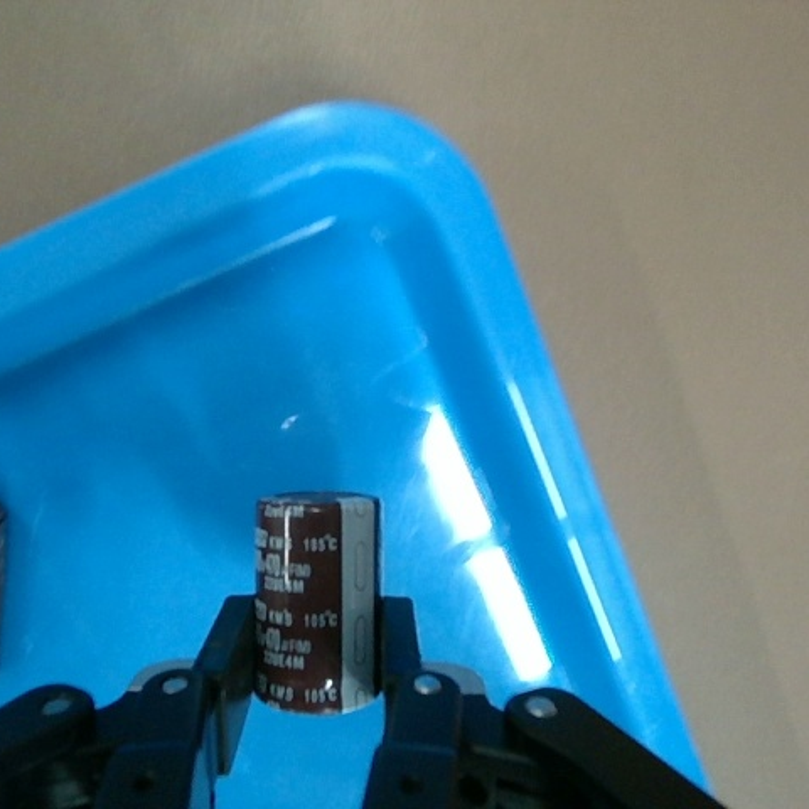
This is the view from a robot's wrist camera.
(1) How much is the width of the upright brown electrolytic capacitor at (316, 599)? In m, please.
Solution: 0.028 meters
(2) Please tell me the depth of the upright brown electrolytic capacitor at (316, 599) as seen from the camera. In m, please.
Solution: 0.142 meters
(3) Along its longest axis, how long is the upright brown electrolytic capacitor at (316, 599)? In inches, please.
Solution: 1.9 inches
